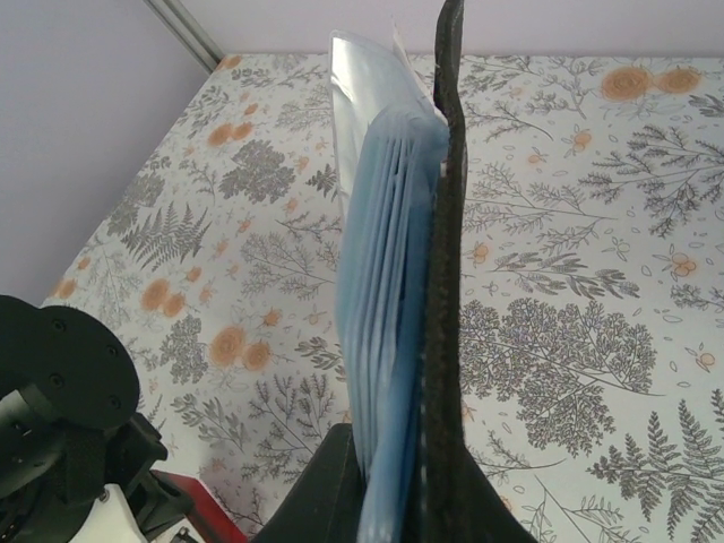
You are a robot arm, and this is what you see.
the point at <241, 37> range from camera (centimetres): 72
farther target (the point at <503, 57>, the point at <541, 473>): point at <503, 57>
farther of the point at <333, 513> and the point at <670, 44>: point at <670, 44>
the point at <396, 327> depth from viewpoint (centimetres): 7
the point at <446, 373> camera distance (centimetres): 7
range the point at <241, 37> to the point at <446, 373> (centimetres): 77
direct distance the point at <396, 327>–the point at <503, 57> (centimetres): 50
